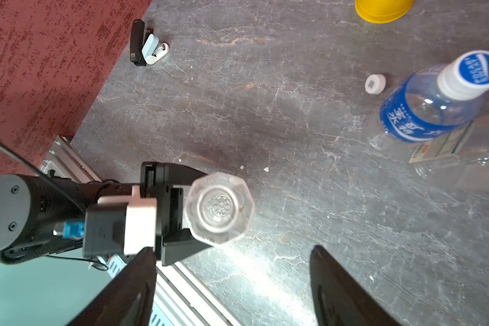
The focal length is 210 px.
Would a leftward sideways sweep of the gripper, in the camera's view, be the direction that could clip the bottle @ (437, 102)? no
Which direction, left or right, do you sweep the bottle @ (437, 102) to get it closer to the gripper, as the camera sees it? left
